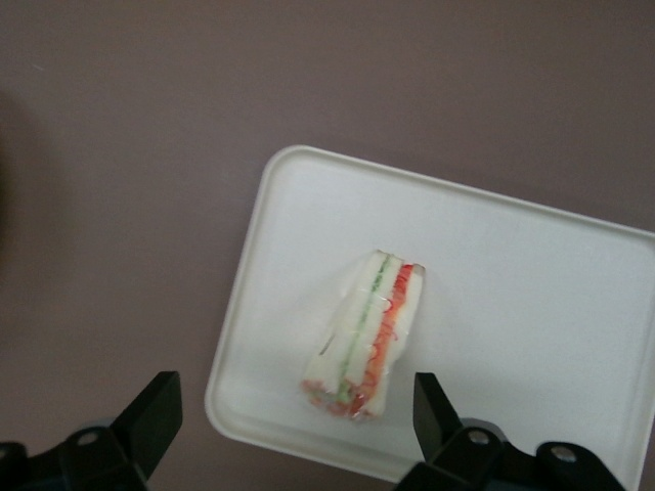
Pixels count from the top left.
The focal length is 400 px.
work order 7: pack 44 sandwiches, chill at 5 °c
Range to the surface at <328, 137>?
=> 14 inches
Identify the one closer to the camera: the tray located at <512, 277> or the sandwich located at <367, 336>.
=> the sandwich
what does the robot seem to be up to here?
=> it looks like it's either about to pick up the wrapped sandwich or has just placed it on the tray.
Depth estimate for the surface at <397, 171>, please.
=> 14 inches
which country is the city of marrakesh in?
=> marrakesh is in morocco.
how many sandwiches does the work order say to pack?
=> it says to pack 44 sandwiches.
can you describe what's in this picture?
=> A wrapped sandwich with green and red filling sits on a white rectangular tray, which rests on a plain brownish surface. Two black gripper fingers reach in from the bottom edge, and there's a dark shadow on the left side.
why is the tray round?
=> it isn't, it's rectangular with rounded corners
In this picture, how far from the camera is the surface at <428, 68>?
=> 14 inches
